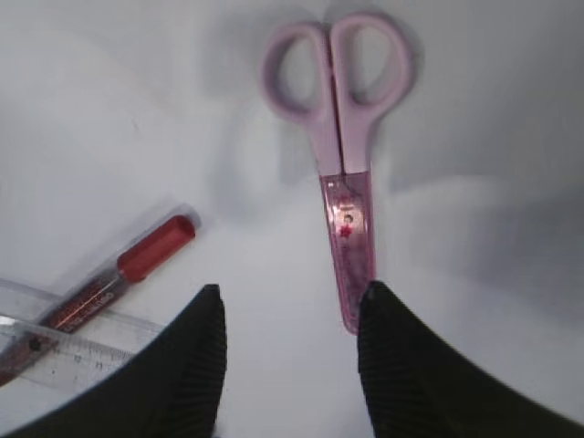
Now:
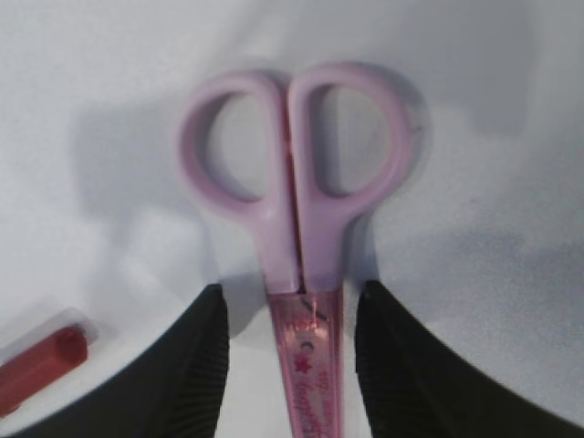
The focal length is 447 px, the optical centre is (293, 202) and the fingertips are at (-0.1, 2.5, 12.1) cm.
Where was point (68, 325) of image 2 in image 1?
[182, 214]
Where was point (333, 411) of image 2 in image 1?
[368, 265]
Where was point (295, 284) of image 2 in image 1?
[338, 168]
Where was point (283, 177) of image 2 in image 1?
[328, 92]
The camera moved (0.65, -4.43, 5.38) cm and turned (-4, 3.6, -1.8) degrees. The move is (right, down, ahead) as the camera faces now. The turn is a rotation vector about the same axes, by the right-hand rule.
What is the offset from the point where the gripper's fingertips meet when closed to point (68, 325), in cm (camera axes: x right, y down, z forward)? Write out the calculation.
Same point in image 1: (182, 214)
Lens distortion: small
Without the rotation = (182, 214) rotated by (4, -3.6, 1.8) degrees = (152, 179)
Disparity in y = 179 - 325 = -146 px
Pixels from centre = 179 - 202 = -23 px
Depth = (focal length * move down - pixels from centre * move ahead) / disparity = (447 * (-4.43) - (-23) * 5.38) / (-146) = (-1980.21 - (-123.74)) / (-146) = -1856.47 / (-146) = 12.7 cm
Right of the camera = (x - centre x) * depth / focal length = (68 - 293) * 12.7 / 447 = -6.4 cm
Down from the camera = (y - centre y) * depth / focal length = (325 - 202) * 12.7 / 447 = 3.5 cm
From the fingertips = (right, down, depth) - fingertips = (-6.4, 3.5, 12.7) - (-0.1, 2.5, 12.1) = (-6.3, 1.0, 0.6) cm
Between the fingers? no
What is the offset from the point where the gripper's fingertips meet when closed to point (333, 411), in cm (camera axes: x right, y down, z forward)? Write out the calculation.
Same point in image 1: (368, 265)
Lens distortion: small
Without the rotation = (368, 265) rotated by (4, -3.6, 1.8) degrees = (337, 235)
Disparity in y = 235 - 411 = -176 px
Pixels from centre = 235 - 202 = 33 px
Depth = (focal length * move down - pixels from centre * move ahead) / disparity = (447 * (-4.43) - 33 * 5.38) / (-176) = (-1980.21 - 177.54) / (-176) = -2157.75 / (-176) = 12.3 cm
Right of the camera = (x - centre x) * depth / focal length = (333 - 293) * 12.3 / 447 = 1.1 cm
Down from the camera = (y - centre y) * depth / focal length = (411 - 202) * 12.3 / 447 = 5.8 cm
From the fingertips = (right, down, depth) - fingertips = (1.1, 5.8, 12.3) - (-0.1, 2.5, 12.1) = (1.2, 3.3, 0.2) cm
Between the fingers? no
